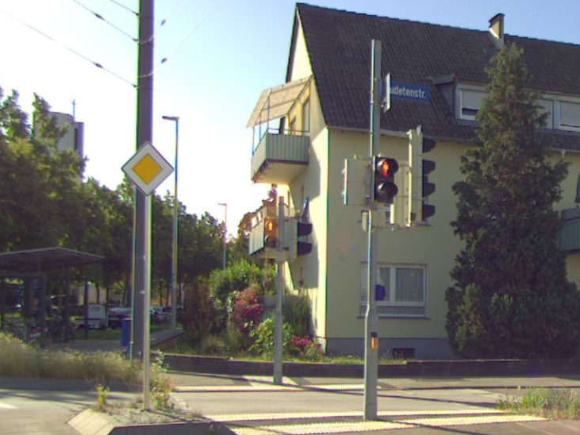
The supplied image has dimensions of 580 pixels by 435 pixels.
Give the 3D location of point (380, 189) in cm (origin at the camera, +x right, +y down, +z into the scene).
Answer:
(110, -33, 944)

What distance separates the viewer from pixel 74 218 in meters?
54.2

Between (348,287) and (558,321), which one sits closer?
(558,321)

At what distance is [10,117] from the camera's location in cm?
4756

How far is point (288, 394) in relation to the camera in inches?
474

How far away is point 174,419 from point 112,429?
2.02 ft

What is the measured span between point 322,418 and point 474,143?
12869 millimetres

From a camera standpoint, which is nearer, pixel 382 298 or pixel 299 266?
pixel 382 298

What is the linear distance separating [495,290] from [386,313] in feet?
17.0

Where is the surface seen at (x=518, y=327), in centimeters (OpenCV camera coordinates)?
(572, 261, 1890)

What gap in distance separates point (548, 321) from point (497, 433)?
37.6 feet

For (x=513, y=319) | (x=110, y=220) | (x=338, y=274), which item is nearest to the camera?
(x=513, y=319)

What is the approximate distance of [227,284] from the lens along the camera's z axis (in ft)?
90.1

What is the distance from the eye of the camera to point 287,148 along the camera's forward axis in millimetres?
26437

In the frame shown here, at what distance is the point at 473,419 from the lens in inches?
343

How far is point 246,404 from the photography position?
1053 cm

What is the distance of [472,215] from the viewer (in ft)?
65.8

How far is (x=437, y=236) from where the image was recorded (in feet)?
77.7

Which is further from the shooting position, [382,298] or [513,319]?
[382,298]

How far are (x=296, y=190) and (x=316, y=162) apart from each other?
447cm

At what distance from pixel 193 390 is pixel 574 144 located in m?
16.3

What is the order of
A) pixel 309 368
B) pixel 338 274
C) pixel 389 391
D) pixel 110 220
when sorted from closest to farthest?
pixel 389 391, pixel 309 368, pixel 338 274, pixel 110 220

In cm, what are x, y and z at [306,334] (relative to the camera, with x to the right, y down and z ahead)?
(54, 346, 2429)
